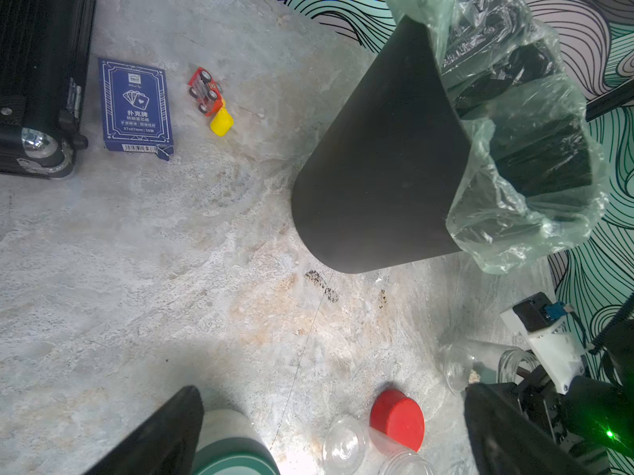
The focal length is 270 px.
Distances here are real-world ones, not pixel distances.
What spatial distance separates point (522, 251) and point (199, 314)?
298mm

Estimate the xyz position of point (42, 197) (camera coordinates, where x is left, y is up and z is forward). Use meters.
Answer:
(0.253, 0.034, 0.263)

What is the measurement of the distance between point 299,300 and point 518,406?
0.874ft

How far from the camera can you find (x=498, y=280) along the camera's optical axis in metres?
0.508

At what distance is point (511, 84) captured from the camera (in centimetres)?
25.1

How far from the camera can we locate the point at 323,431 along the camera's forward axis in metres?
0.311

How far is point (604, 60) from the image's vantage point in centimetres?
53.9

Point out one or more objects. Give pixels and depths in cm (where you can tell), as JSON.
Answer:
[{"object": "toy car", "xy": [204, 91], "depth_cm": 33.0}, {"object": "lidded jar", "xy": [237, 444], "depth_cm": 19.0}, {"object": "black case", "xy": [11, 82]}, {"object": "blue card box", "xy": [134, 107], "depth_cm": 29.4}]

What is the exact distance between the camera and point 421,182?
17.4 cm

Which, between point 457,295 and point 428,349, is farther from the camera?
point 457,295

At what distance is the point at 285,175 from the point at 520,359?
1.282 feet

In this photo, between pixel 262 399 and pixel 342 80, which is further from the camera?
pixel 342 80

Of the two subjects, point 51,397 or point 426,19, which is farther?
point 51,397

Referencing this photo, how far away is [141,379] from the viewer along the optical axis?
260mm

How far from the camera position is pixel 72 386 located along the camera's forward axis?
0.241 metres

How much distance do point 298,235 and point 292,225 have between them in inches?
0.56

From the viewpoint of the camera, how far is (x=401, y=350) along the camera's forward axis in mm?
379

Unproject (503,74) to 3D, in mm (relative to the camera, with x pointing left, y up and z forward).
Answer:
(-181, 148, 250)
